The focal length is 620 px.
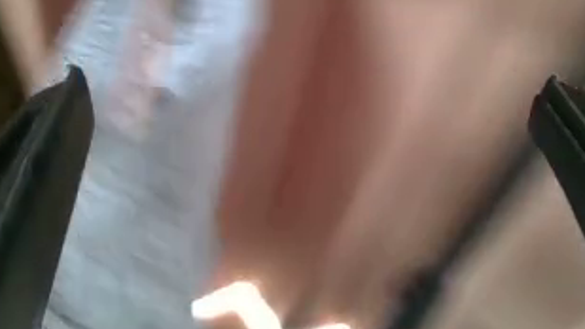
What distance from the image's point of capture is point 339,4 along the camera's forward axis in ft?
1.929

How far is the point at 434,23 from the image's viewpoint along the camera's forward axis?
0.579m

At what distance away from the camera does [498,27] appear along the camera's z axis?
56.4 cm

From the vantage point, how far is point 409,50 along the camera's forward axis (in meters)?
0.613
